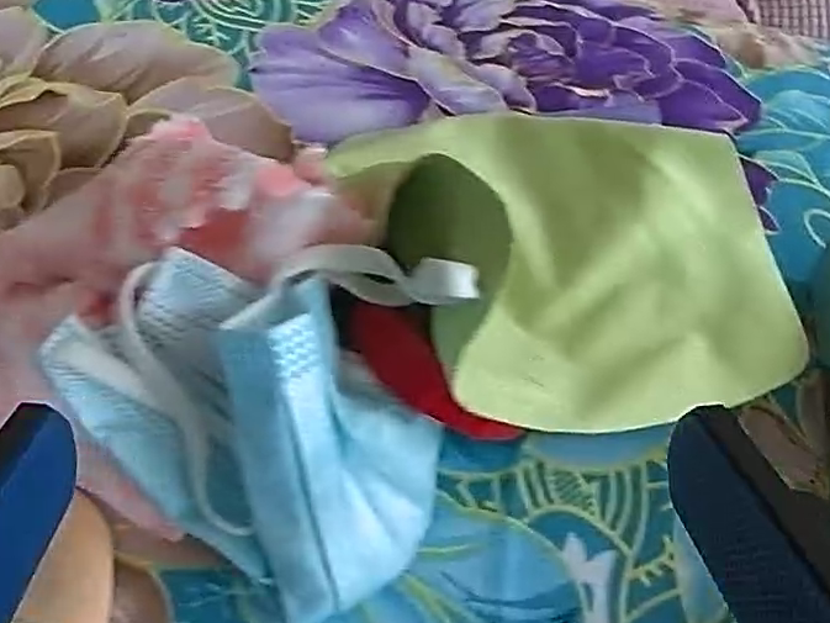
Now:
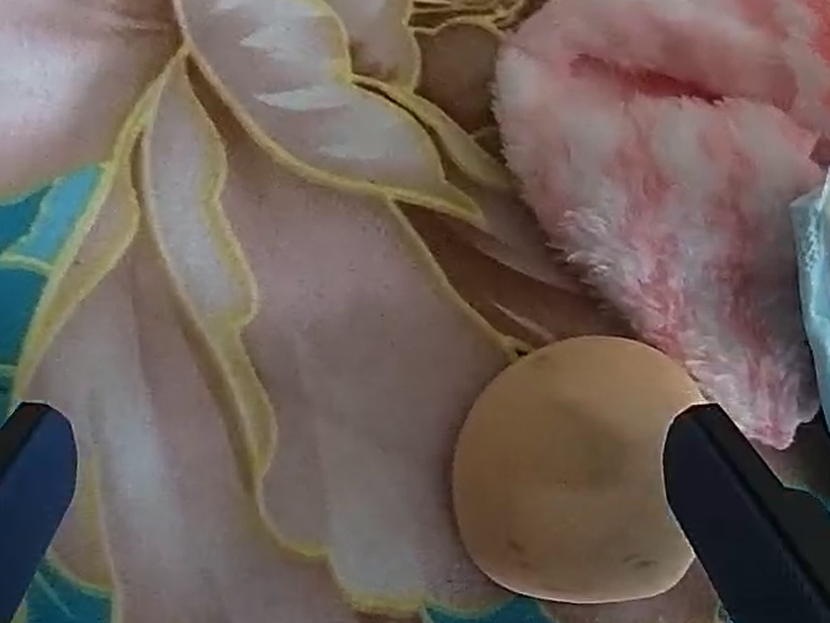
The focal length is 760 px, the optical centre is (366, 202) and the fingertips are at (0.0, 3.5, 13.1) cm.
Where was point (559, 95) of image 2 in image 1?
out of view
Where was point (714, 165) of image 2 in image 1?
[28, 342]
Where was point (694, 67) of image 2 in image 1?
[43, 270]
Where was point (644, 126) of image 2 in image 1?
[0, 326]
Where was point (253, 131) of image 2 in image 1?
out of view
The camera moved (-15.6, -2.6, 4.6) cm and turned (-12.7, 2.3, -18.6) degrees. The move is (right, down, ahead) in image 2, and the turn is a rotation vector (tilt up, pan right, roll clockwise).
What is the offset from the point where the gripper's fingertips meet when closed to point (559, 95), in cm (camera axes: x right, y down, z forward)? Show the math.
In image 1: out of view, so can't triangulate
Depth: about 14.6 cm
Right of the camera = (x - centre x) * depth / focal length = (559 - 366) * 14.6 / 760 = 3.7 cm
Down from the camera = (y - centre y) * depth / focal length = (95 - 202) * 14.6 / 760 = -2.1 cm
From the fingertips = (right, down, depth) - fingertips = (3.7, -2.1, 14.6) - (0.0, 3.5, 13.1) = (3.7, -5.6, 1.5) cm
Between the fingers? no
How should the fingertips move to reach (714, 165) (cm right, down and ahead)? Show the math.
In image 1: (28, 342)
Lens distortion: too large to triangulate
Depth: about 12.7 cm
Right of the camera: about 6.3 cm
Down from the camera: about -0.7 cm
From the fingertips = (right, down, depth) - fingertips = (6.3, -0.7, 12.7) - (0.0, 3.5, 13.1) = (6.3, -4.2, -0.4) cm
Between the fingers? no
